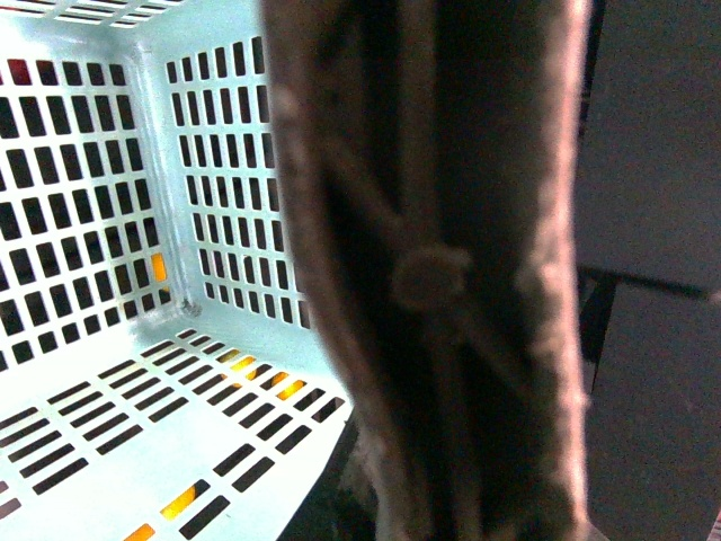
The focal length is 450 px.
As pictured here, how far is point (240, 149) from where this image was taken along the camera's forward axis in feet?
0.890

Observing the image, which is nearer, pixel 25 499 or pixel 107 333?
pixel 25 499

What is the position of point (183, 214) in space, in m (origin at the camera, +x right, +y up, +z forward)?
(-0.125, 0.044, 0.316)

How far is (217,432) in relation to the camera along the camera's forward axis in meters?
0.244

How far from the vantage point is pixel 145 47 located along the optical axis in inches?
10.61

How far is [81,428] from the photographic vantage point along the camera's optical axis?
0.245 m

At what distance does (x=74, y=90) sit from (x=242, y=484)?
0.239 metres

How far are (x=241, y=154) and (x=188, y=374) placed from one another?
14.2 cm

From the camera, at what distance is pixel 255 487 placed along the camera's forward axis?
0.214 m

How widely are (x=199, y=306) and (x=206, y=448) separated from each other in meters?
0.127

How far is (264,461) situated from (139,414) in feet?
0.272

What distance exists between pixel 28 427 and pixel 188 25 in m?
0.242

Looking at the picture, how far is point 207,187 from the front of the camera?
30.0cm

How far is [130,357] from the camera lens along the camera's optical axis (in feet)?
0.993

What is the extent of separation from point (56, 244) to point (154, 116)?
101mm

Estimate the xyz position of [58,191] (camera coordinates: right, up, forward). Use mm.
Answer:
(-176, 50, 260)

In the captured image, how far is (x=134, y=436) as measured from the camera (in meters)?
0.240

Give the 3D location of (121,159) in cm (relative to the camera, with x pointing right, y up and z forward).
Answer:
(-15.4, 7.5, 28.8)

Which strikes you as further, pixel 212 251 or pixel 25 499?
pixel 212 251

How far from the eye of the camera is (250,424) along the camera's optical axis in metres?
0.250
